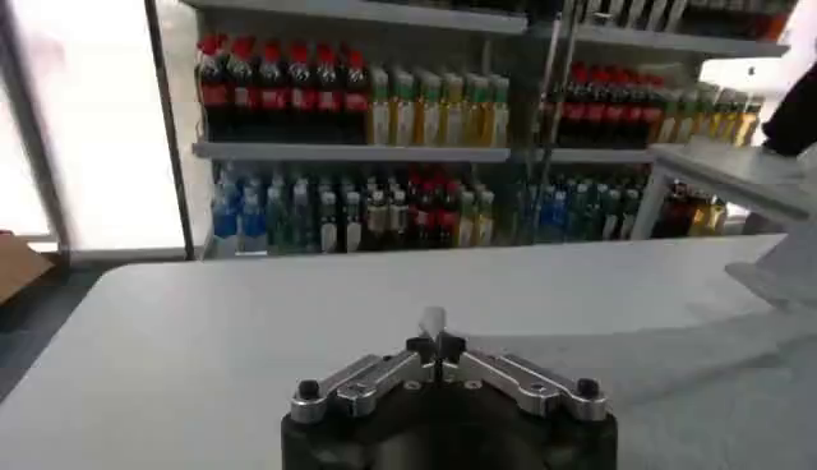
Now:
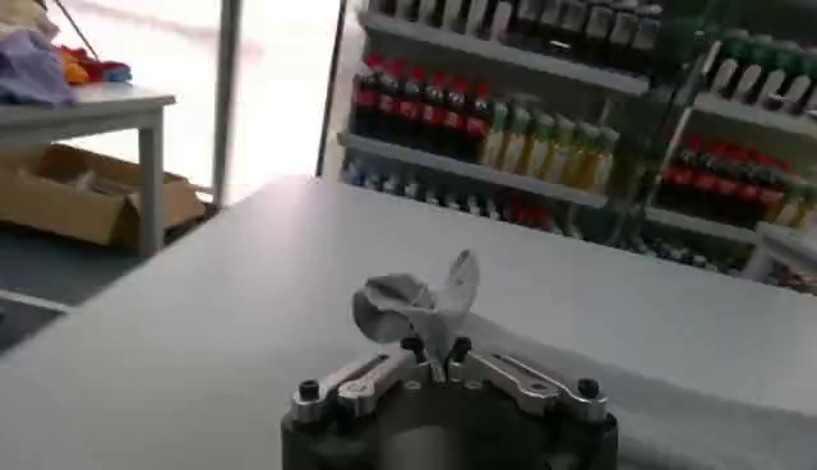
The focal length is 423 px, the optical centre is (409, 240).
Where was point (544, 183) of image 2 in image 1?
[443, 148]
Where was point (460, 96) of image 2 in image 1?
[329, 70]
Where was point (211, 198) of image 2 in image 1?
[55, 246]
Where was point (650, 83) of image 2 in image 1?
[528, 20]
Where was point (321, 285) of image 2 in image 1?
out of view
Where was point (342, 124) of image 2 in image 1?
[195, 131]
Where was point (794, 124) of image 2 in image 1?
[662, 39]
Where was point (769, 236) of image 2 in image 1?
[661, 158]
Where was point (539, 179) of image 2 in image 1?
[437, 146]
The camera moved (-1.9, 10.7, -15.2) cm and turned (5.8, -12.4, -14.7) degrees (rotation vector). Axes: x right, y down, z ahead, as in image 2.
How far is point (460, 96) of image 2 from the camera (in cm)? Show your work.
Match in image 1: (329, 70)
Lens distortion: small
Without the rotation = (329, 70) rotated by (-5.8, 12.4, 14.7) degrees = (460, 116)
Disparity in y = 116 − 96 = 20 px
Pixels from centre = 116 − 240 = -124 px
Depth = (focal length × move down − pixels from centre × move ahead) / disparity = (423 × 10.7 − (-124) × (-15.2)) / 20 = (4526.1 − 1884.8) / 20 = 2641.3 / 20 = 132.1 cm
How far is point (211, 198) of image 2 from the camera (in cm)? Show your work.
Match in image 1: (55, 246)
Lens distortion: small
Without the rotation = (55, 246) rotated by (-5.8, 12.4, 14.7) degrees = (192, 218)
Disparity in y = 218 − 198 = 20 px
Pixels from centre = 218 − 240 = -22 px
Depth = (focal length × move down − pixels from centre × move ahead) / disparity = (423 × 10.7 − (-22) × (-15.2)) / 20 = (4526.1 − 334.4) / 20 = 4191.7 / 20 = 209.6 cm
